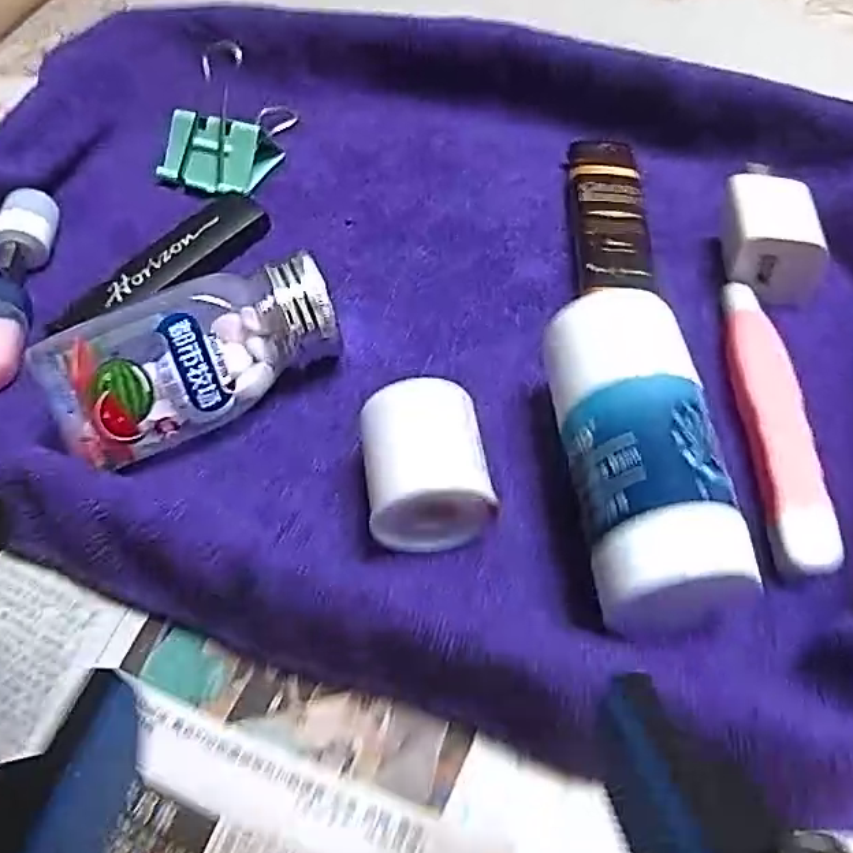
Query: To end up at the white cylindrical roll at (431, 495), does the purple towel at (423, 175) have to move farther from the camera or closer to it?
Options: farther | closer
Result: closer
Query: Is the white cylindrical roll narrow enough to fit in a gripper that opens to 0.052 m?
Options: Yes | No
Result: Yes
Query: In the picture, does the path from the white cylindrical roll to the purple towel at (423, 175) go down or up?
Options: down | up
Result: up
